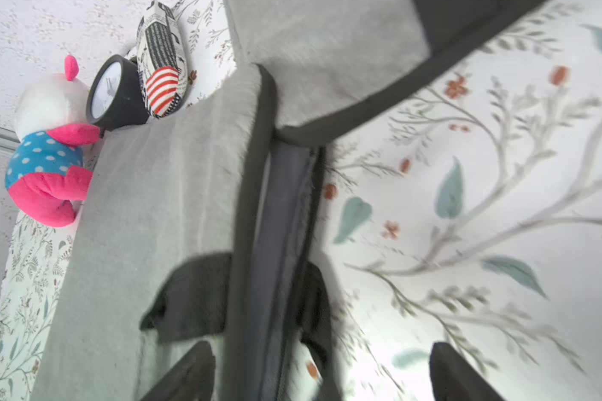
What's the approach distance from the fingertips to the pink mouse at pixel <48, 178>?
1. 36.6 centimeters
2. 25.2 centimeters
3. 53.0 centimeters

2

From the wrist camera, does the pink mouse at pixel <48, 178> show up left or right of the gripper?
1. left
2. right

1

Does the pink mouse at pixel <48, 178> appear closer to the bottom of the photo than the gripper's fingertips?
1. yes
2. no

2

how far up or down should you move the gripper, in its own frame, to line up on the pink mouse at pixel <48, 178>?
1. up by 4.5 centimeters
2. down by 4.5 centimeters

2

